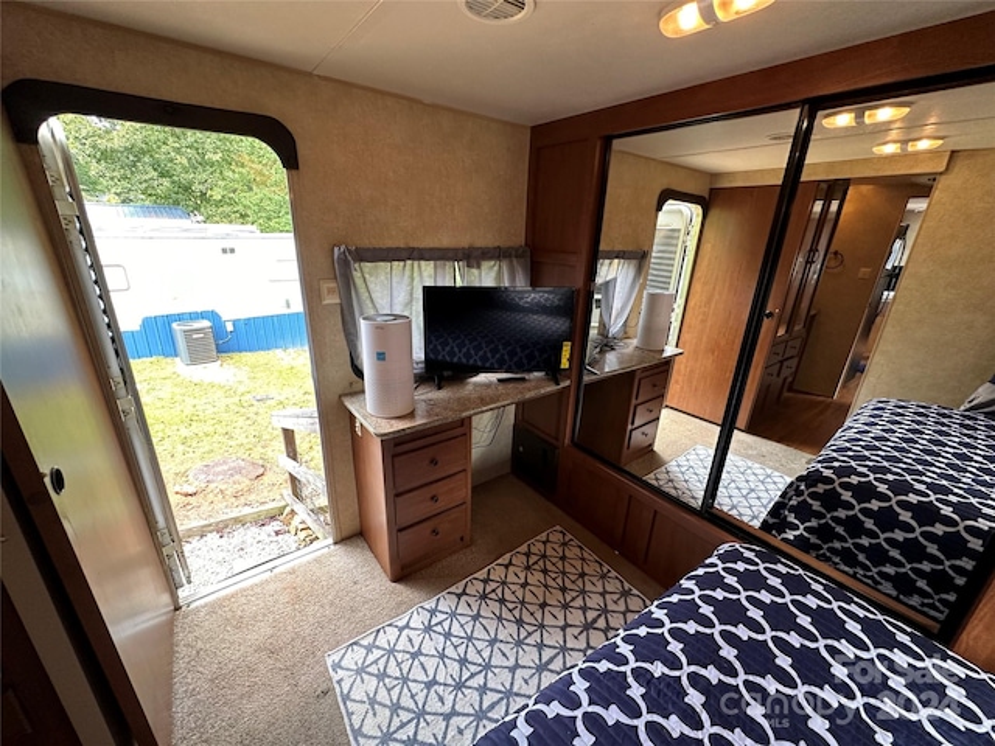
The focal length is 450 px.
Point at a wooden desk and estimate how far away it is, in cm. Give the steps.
Pixel: (425, 467)
Endpoints: (373, 554), (482, 373)
Span in pixels = sqrt((482 - 373)^2 + (554 - 373)^2) = 211 px
True span ≈ 103.9 cm
Distance from the camera = focal length * true span / span in pixels = 450 * 103.9 / 211 = 221.6 cm
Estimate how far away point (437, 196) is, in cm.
233.1
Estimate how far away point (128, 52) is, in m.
1.57
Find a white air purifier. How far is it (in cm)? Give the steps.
Pixel: (387, 364)
Endpoints: (383, 314), (392, 415)
Span in pixels = sqrt((392 - 383)^2 + (415 - 314)^2) = 101 px
True span ≈ 45.3 cm
Distance from the camera = focal length * true span / span in pixels = 450 * 45.3 / 101 = 201.8 cm
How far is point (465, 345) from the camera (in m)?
2.38
